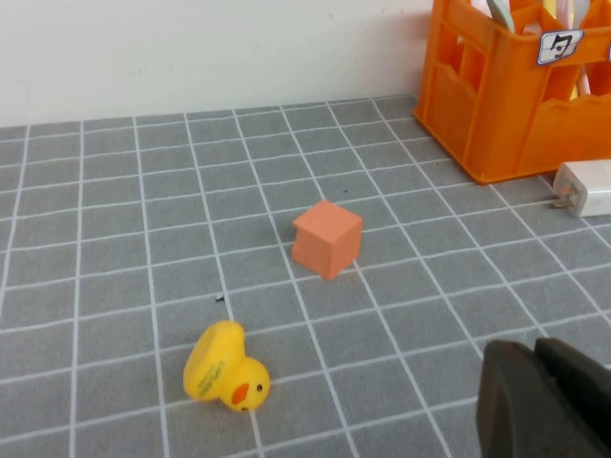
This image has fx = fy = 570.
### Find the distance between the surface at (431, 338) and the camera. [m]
Roughly 0.38 m

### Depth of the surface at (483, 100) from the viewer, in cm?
Roughly 48 cm

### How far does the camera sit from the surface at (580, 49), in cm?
Roughly 45 cm

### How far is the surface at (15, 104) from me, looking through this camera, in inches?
Roughly 22 in

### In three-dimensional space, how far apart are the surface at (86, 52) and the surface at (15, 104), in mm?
Roughly 90 mm

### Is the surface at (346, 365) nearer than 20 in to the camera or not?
Yes

